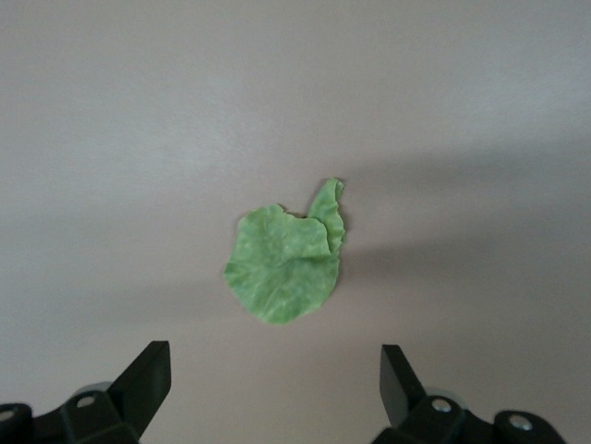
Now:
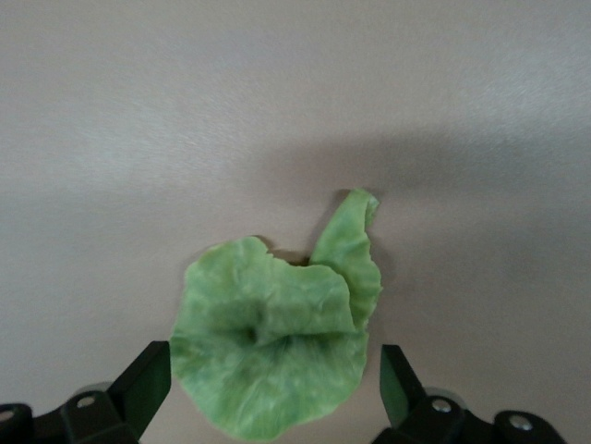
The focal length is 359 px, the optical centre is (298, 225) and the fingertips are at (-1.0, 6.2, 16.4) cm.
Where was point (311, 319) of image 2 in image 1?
[306, 248]
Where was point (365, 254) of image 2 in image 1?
[335, 212]
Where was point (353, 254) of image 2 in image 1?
[329, 212]
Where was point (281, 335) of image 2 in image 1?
[290, 258]
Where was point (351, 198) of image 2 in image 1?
[328, 182]
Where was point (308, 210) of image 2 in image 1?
[306, 189]
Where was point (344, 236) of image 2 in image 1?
[325, 203]
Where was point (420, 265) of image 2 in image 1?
[368, 220]
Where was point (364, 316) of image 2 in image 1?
[335, 247]
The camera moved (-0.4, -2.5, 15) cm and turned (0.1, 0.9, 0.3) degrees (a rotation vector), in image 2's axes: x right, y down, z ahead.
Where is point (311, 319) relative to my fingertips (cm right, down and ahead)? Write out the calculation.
Same point in image 1: (306, 248)
Lens distortion: small
With the camera's turn undone = (306, 248) rotated by (-0.1, -0.9, -0.3) degrees = (300, 249)
Parallax in y = 249 - 319 = -70 px
Pixels from centre = 249 - 225 = 24 px
Depth = (focal length · move down - pixels from centre · move ahead) / parallax = (359 · (-2.5) - 24 · 15) / (-70) = (-897.5 - 360) / (-70) = -1257.5 / (-70) = 18.0 cm
Right of the camera = (x - centre x) · depth / focal length = (311 - 298) · 18.0 / 359 = 0.7 cm
Down from the camera = (y - centre y) · depth / focal length = (319 - 225) · 18.0 / 359 = 4.7 cm
Offset = (right, down, depth) - fingertips = (0.7, 4.7, 18.0) - (-1.0, 6.2, 16.4) = (1.7, -1.5, 1.6) cm
Between the fingers? no
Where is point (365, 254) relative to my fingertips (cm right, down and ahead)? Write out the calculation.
Same point in image 1: (335, 212)
Lens distortion: small
With the camera's turn undone = (335, 212) rotated by (-0.1, -0.9, -0.3) degrees = (329, 212)
Parallax in y = 212 - 254 = -42 px
Pixels from centre = 212 - 225 = -13 px
Depth = (focal length · move down - pixels from centre · move ahead) / parallax = (359 · (-2.5) - (-13) · 15) / (-42) = (-897.5 - (-195)) / (-42) = -702.5 / (-42) = 16.7 cm
Right of the camera = (x - centre x) · depth / focal length = (365 - 298) · 16.7 / 359 = 3.1 cm
Down from the camera = (y - centre y) · depth / focal length = (254 - 225) · 16.7 / 359 = 1.3 cm
Offset = (right, down, depth) - fingertips = (3.1, 1.3, 16.7) - (-1.0, 6.2, 16.4) = (4.1, -4.9, 0.3) cm
Between the fingers? no
